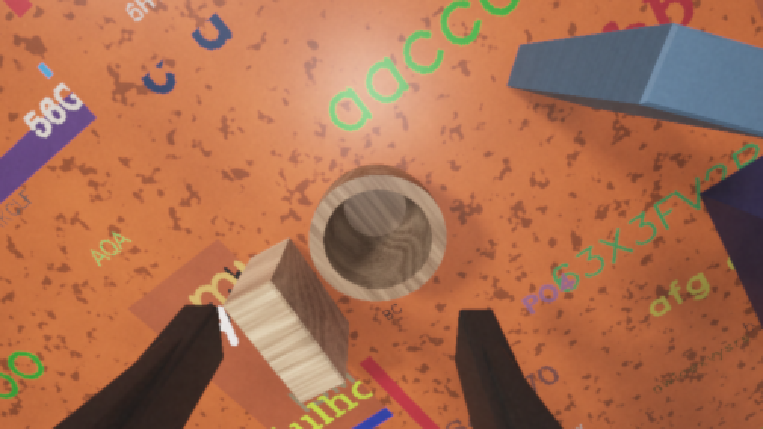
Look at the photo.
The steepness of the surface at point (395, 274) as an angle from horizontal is 88°.
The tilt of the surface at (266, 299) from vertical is 90°.
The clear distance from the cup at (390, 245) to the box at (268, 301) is 1.6 centimetres.
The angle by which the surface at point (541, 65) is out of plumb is 0°.
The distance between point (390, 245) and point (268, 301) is 5.2 centimetres.
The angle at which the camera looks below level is 69°.
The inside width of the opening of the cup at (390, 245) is 3.7 centimetres.
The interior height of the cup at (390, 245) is 3.2 centimetres.
